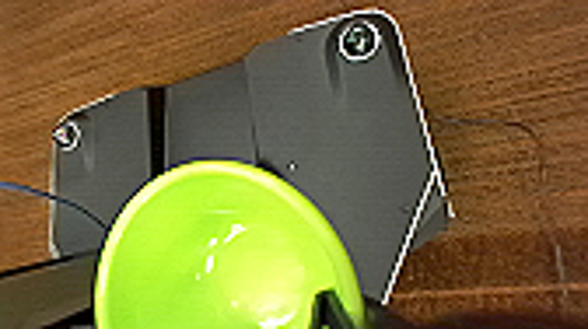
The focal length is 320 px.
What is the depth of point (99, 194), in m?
0.557
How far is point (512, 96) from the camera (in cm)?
57.7
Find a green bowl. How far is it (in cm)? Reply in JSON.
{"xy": [222, 253], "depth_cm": 16.5}
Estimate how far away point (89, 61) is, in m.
0.906
